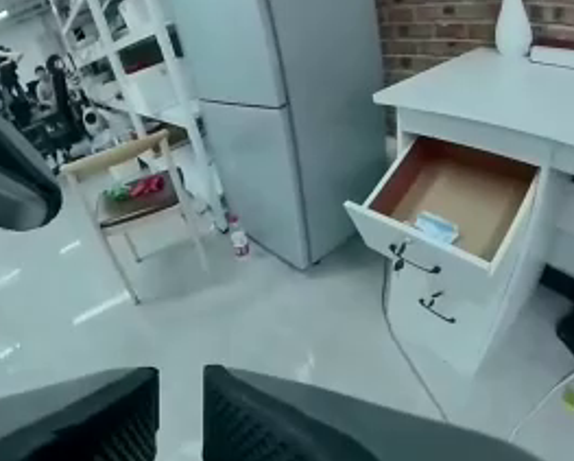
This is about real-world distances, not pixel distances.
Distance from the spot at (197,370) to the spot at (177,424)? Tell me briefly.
Looks like 0.7 feet.
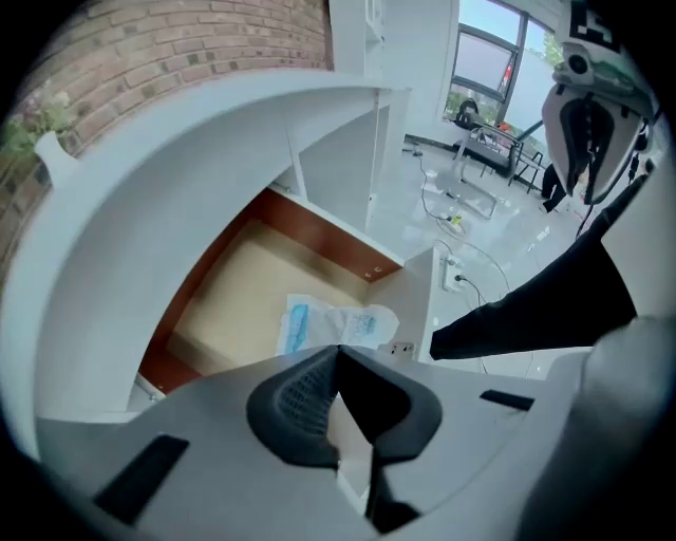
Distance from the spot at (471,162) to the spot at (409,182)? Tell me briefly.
Looks like 5.8 feet.
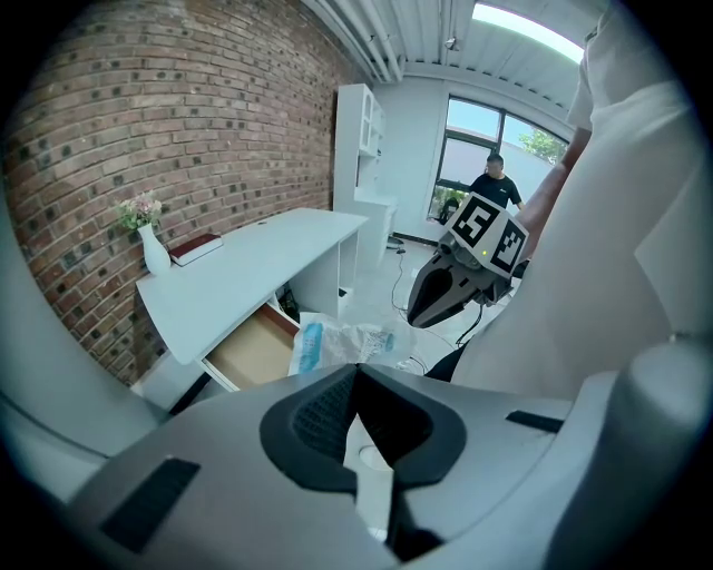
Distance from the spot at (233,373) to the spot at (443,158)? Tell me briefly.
Looks like 14.0 feet.
